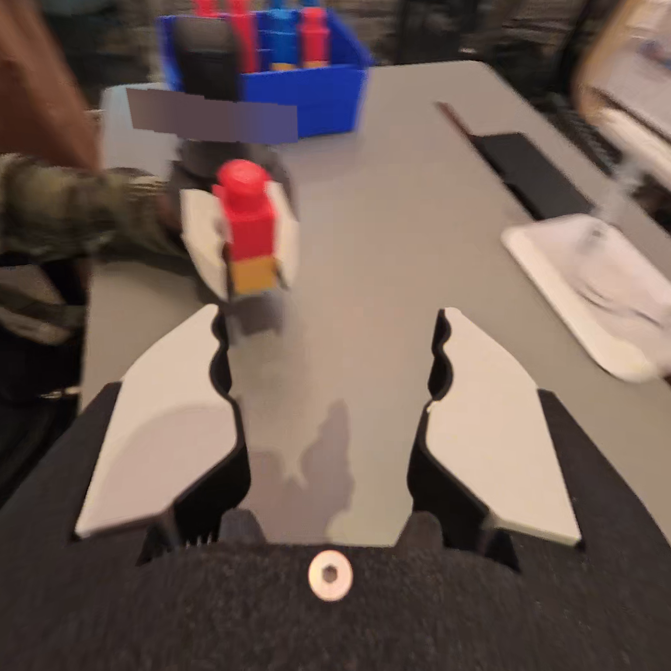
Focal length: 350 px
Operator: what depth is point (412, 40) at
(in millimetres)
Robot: Looks like 2262 millimetres.
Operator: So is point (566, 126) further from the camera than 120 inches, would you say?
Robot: No
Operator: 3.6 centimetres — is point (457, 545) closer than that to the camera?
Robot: No
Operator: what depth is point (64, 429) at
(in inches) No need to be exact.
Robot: That's 15 inches.
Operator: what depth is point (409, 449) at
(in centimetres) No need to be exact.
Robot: The depth is 32 centimetres.
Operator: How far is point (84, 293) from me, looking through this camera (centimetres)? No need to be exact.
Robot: 60 centimetres from the camera.
